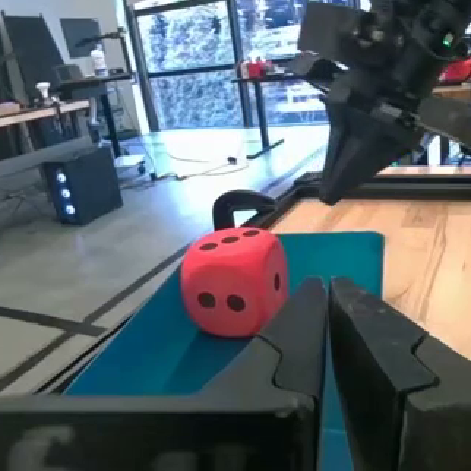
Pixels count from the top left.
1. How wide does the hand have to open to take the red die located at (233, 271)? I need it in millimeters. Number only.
97
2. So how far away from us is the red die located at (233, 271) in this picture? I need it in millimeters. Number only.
403
